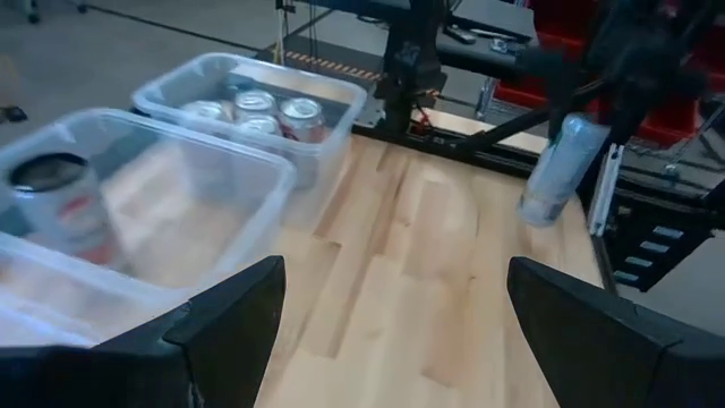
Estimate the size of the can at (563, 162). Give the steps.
Physical size ≈ 17.8 cm
Edge pixels: (528, 222), (589, 120)
Apparent size = √((589 − 528)² + (222 − 120)²) = 119 px
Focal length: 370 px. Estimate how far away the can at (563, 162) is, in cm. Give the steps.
Distance = focal length × physical size ÷ apparent size = 370 × 17.8 ÷ 119 = 55.3 cm
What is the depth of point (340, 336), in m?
0.403
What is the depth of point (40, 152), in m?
0.355
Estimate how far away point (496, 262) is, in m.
0.515
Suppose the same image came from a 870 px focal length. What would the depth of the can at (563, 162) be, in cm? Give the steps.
Distance = focal length × physical size ÷ apparent size = 870 × 17.8 ÷ 119 = 130.1 cm
